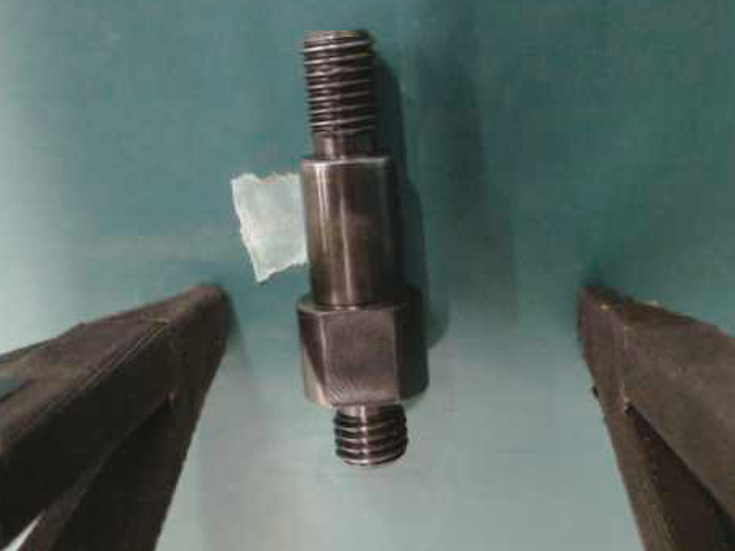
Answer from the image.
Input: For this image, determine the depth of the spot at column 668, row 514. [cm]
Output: 12.5
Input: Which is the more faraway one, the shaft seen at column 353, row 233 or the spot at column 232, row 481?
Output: spot at column 232, row 481
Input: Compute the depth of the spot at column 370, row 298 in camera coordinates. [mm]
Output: 153
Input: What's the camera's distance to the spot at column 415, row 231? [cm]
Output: 16.3
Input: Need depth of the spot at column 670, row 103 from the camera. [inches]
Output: 6.1
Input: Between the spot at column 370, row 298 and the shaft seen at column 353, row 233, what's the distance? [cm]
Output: 1.0
